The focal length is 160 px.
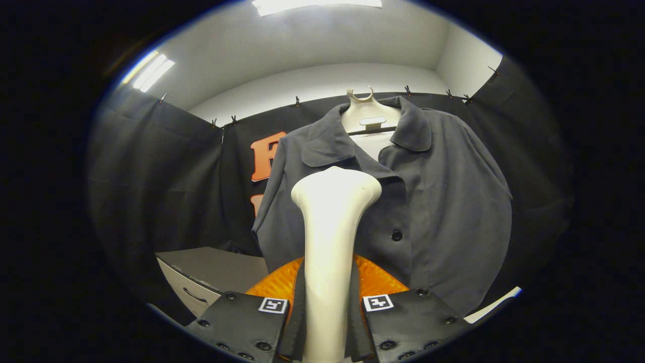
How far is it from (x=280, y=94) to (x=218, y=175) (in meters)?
1.457

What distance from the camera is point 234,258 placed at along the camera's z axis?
55.0cm

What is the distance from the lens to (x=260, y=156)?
45.33 inches

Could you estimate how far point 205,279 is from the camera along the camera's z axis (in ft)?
0.996

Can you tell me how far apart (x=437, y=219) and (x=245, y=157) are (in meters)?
1.320

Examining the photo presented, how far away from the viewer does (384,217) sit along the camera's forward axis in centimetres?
22.5

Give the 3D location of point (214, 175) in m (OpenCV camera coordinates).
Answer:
(-0.920, -0.121, 1.134)

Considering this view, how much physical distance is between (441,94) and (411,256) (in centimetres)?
153.4

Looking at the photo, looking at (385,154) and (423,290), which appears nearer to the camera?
(423,290)

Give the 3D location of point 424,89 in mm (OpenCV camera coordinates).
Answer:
(1297, -1498, 1508)

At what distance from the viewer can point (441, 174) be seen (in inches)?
8.73

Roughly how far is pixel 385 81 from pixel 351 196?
229.9cm

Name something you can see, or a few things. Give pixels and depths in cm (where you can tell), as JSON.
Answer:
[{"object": "black cloth wall", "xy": [161, 176]}, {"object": "steamer", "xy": [330, 237], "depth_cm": 11.6}, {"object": "shirt", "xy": [403, 201], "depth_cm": 22.1}, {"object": "grey cabinet", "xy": [211, 275], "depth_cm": 34.3}, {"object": "cream hanger", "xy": [367, 113]}]

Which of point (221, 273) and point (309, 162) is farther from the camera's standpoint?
point (221, 273)

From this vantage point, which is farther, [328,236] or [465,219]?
[465,219]

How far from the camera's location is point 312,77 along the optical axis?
1789mm

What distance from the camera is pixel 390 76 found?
1618 mm

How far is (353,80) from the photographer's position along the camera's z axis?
5.489 feet
